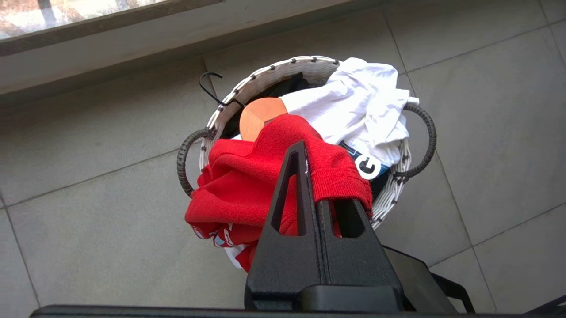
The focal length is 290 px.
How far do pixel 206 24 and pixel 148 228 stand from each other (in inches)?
21.51

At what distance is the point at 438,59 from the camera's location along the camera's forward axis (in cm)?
91.9

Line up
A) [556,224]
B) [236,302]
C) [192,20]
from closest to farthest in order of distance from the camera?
[192,20]
[236,302]
[556,224]

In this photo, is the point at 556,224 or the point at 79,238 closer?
the point at 79,238

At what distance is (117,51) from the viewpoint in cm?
65.9

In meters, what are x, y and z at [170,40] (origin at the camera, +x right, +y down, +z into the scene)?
(-0.266, -0.297, 0.693)

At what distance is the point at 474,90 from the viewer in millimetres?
933

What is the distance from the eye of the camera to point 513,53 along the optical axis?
0.958 m

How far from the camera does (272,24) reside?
0.796 meters

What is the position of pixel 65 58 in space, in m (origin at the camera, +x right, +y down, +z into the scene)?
(-0.463, -0.225, 0.615)

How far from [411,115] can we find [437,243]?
411mm

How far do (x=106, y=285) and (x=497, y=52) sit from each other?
54.90 inches

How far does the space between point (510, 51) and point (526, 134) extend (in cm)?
29.1

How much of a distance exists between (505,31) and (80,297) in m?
1.525

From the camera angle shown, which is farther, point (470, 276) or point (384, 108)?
point (470, 276)

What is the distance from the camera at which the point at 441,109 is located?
2.995 ft

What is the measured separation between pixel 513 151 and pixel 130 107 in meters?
1.213

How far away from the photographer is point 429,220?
894 millimetres

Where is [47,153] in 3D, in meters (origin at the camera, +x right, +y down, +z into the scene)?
(-0.608, -0.024, 0.745)

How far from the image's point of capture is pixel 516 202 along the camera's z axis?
37.26 inches

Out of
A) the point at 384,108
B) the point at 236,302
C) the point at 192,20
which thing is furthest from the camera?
the point at 236,302

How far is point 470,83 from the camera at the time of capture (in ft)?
3.055
